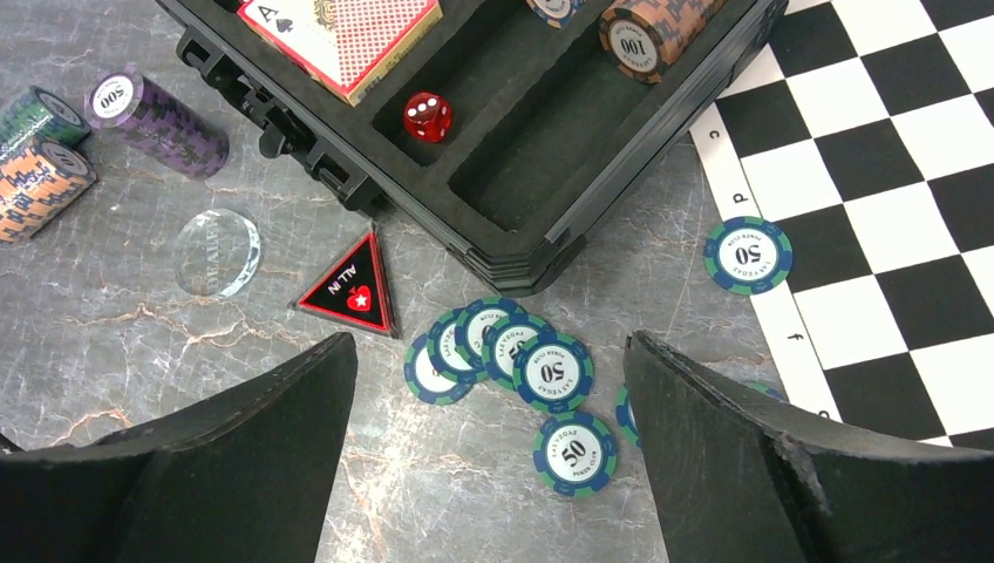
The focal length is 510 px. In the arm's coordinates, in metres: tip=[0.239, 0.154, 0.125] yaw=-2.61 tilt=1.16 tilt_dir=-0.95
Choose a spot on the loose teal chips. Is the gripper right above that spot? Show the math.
Loose teal chips: at (551, 370)
Spot straight below the gripper: (538, 372)
Error right in the picture ≈ 0.007 m
Error up in the picture ≈ 0.002 m
Picture right, in the arm's axes = (cos(yaw), sin(yaw)) = (cos(-2.61), sin(-2.61)) = (-0.862, -0.507)
Picture up, in the arm's axes = (-sin(yaw), cos(yaw)) = (0.507, -0.862)
Move = error right * picture right + error up * picture up = 0.007 * (-0.862, -0.507) + 0.002 * (0.507, -0.862) = (-0.005, -0.005) m
Goal = tip + move = (0.239, 0.154) + (-0.005, -0.005) = (0.234, 0.149) m
Length of the move = sqrt((-0.005)^2 + (-0.005)^2) = 0.007 m
Lined up (within 0.02 m)? 0.007 < 0.02, so yes
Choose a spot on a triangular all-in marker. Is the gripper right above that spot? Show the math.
Triangular all-in marker: at (349, 287)
Spot straight below the gripper: (538, 372)
Error right in the picture ≈ -0.105 m
Error up in the picture ≈ 0.050 m
Picture right, in the arm's axes = (cos(yaw), sin(yaw)) = (cos(-2.61), sin(-2.61)) = (-0.862, -0.507)
Picture up, in the arm's axes = (-sin(yaw), cos(yaw)) = (0.507, -0.862)
Move = error right * picture right + error up * picture up = -0.105 * (-0.862, -0.507) + 0.050 * (0.507, -0.862) = (0.116, 0.010) m
Goal = tip + move = (0.239, 0.154) + (0.116, 0.010) = (0.355, 0.164) m
Length of the move = sqrt(0.116^2 + 0.010^2) = 0.116 m
Lined up (within 0.02 m)? 0.116 >= 0.02, so no
